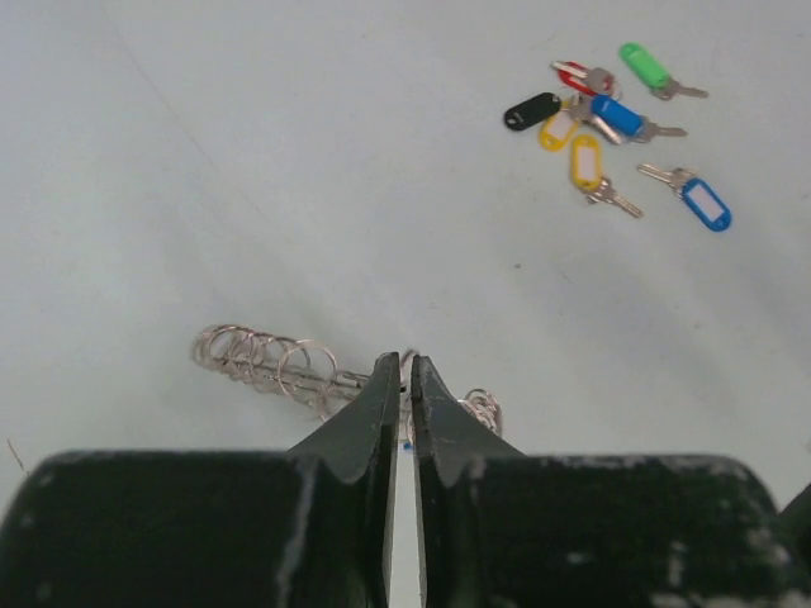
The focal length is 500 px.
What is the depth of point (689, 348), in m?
0.36
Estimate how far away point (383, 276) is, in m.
0.34
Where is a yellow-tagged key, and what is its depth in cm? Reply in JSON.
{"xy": [587, 165], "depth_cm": 38.2}
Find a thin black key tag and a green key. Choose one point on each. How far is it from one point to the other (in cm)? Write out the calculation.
Thin black key tag: at (534, 110), depth ≈ 38.4 cm
Green key: at (635, 53), depth ≈ 41.6 cm
Difference across the image ≈ 11.3 cm
Depth difference = 41.6 - 38.4 = 3.2 cm
Straight-line distance = √(difference across the image² + depth difference²) = √(11.3² + 3.2²) = 11.7 cm
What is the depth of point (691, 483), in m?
0.03
